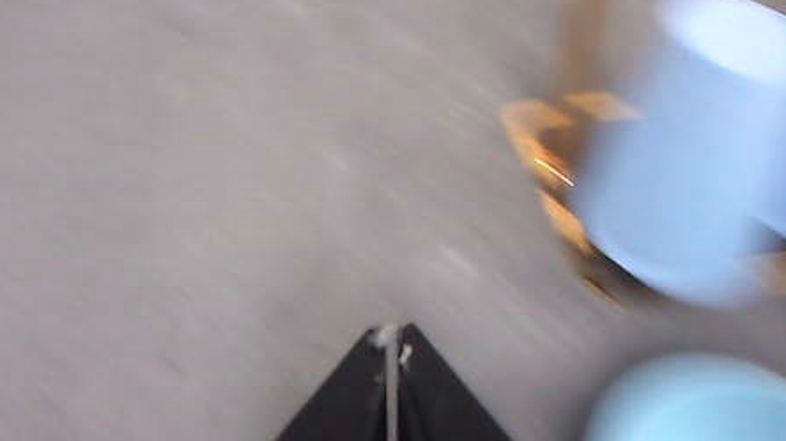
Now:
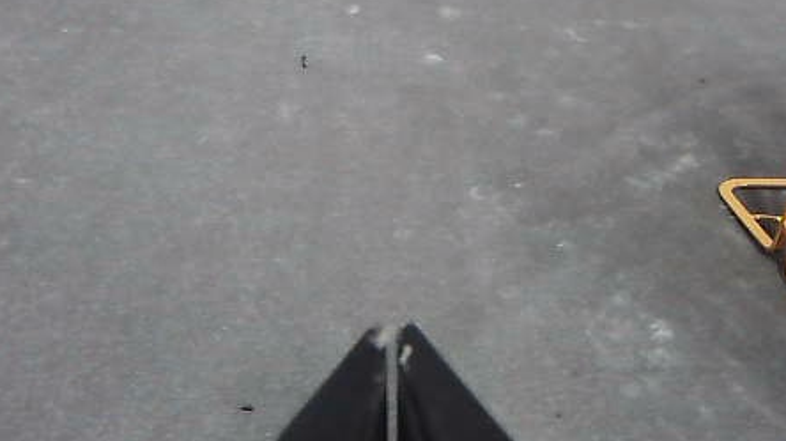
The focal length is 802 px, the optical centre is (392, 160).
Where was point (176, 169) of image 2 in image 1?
[62, 164]
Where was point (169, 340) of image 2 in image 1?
[81, 326]
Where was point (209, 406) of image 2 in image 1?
[119, 374]
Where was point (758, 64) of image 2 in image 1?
out of view
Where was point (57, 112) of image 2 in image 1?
out of view
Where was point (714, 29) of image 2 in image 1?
out of view
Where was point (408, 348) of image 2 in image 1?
on the gripper
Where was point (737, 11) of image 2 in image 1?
out of view
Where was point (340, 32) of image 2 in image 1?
out of view
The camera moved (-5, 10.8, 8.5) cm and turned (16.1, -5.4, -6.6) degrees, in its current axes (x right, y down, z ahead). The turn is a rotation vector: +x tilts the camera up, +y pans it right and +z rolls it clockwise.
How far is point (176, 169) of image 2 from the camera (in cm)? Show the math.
In image 1: (62, 164)
Lens distortion: small
Corrected for the turn = (62, 164) rotated by (-16.1, 5.4, 6.6) degrees = (127, 357)
Shift in y = 357 - 169 = 188 px
Pixels from centre = 357 - 160 = 197 px
Depth = (focal length * move down - pixels from centre * move ahead) / shift = (802 * 10.8 - 197 * 8.5) / 188 = (8661.6 - 1674.5) / 188 = 6987.1 / 188 = 37.2 cm
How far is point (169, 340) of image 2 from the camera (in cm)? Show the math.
In image 1: (81, 326)
Lens distortion: small
Corrected for the turn = (81, 326) rotated by (-16.1, 5.4, 6.6) degrees = (109, 535)
Shift in y = 535 - 340 = 195 px
Pixels from centre = 535 - 160 = 375 px
Depth = (focal length * move down - pixels from centre * move ahead) / shift = (802 * 10.8 - 375 * 8.5) / 195 = (8661.6 - 3187.5) / 195 = 5474.1 / 195 = 28.1 cm
